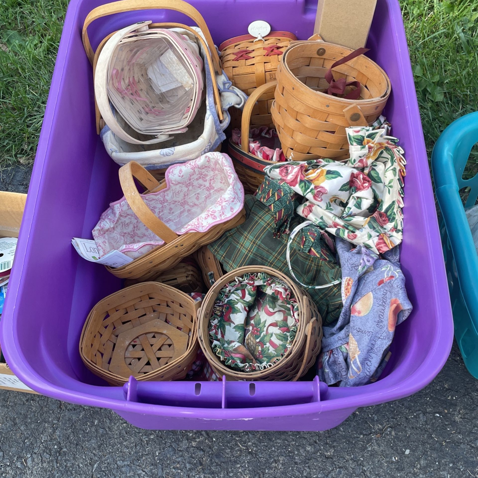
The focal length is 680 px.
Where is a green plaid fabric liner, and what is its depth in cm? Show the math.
Position in the image: (274, 256)
Opposite edges: (234, 227), (340, 296)
Size in the image = √((340 - 234)² + (296 - 227)²) = 126 px
Real size ≈ 17.0 cm
Depth = focal length × real size / size in the image = 680 × 17.0 / 126 = 91.7 cm
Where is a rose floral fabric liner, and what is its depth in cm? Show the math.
Position in the image: (175, 205)
Opposite edges: (96, 244), (237, 177)
Size in the image = √((237 - 96)² + (244 - 177)²) = 156 px
Real size ≈ 21.9 cm
Depth = focal length × real size / size in the image = 680 × 21.9 / 156 = 95.5 cm
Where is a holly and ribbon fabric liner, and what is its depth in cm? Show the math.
Position in the image: (254, 322)
Opposite edges: (234, 369), (272, 277)
Size in the image = √((272 - 234)² + (369 - 277)²) = 100 px
Real size ≈ 12.9 cm
Depth = focal length × real size / size in the image = 680 × 12.9 / 100 = 87.7 cm
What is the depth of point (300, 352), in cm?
83.0
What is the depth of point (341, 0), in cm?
89.8
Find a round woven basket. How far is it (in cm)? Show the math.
Position in the image: (297, 349)
Opposite edges: (199, 312), (319, 349)
Size in the image = √((319 - 199)² + (349 - 312)²) = 126 px
Real size ≈ 15.3 cm
Depth = focal length × real size / size in the image = 680 × 15.3 / 126 = 82.6 cm
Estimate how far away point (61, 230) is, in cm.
85.4
